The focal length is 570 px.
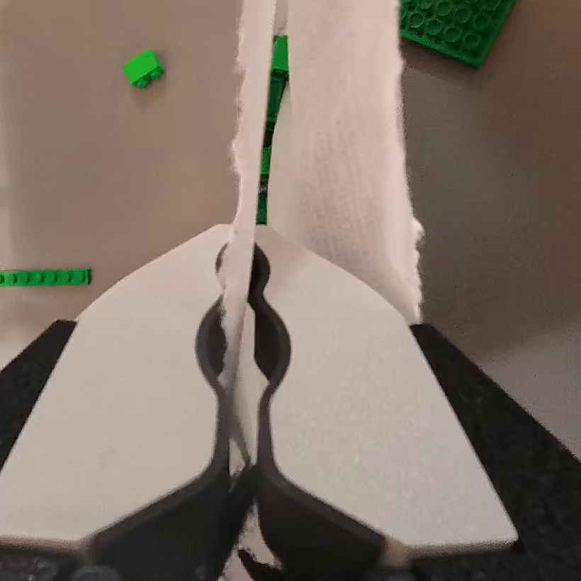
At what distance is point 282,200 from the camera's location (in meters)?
0.154

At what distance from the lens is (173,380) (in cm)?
8.4

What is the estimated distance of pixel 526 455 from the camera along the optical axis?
0.078m

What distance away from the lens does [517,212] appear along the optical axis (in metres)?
0.247

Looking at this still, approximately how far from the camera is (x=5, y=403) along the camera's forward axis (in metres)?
0.077
